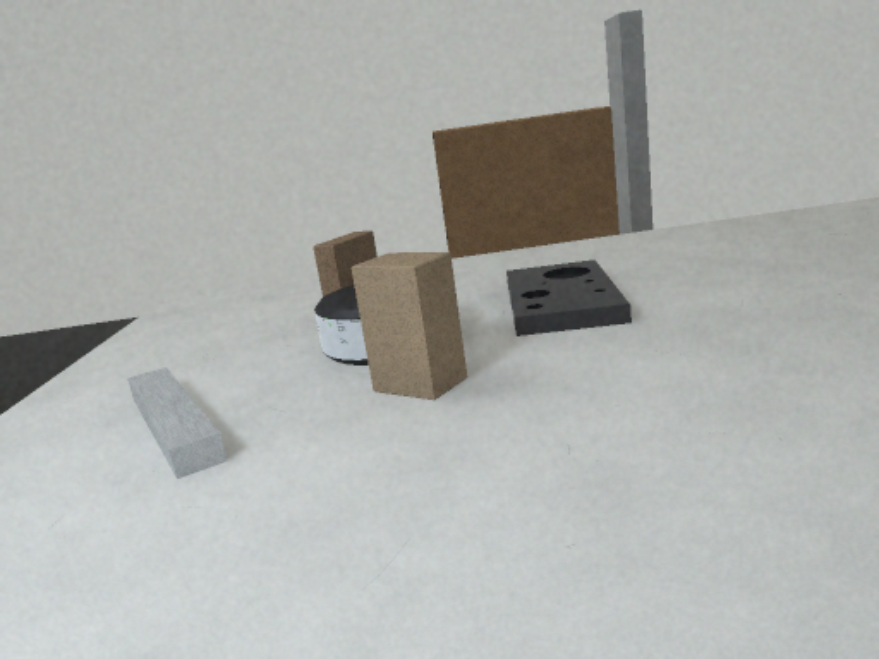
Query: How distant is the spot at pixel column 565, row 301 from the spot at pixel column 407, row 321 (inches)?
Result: 5.6 in.
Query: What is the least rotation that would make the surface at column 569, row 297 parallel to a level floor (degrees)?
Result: 0 degrees.
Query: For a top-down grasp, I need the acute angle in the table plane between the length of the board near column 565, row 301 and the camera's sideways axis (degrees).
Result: 87 degrees.
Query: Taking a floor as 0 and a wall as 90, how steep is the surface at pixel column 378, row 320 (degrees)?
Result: 90 degrees.
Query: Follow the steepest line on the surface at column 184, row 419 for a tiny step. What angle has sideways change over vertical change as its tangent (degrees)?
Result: 90 degrees.
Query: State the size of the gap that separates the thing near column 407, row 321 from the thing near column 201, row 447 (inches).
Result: 3.3 in.
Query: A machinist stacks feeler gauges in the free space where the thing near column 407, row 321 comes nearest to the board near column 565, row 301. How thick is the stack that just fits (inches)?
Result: 2.7 in.
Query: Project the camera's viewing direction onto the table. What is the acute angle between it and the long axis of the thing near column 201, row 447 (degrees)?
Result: 29 degrees.
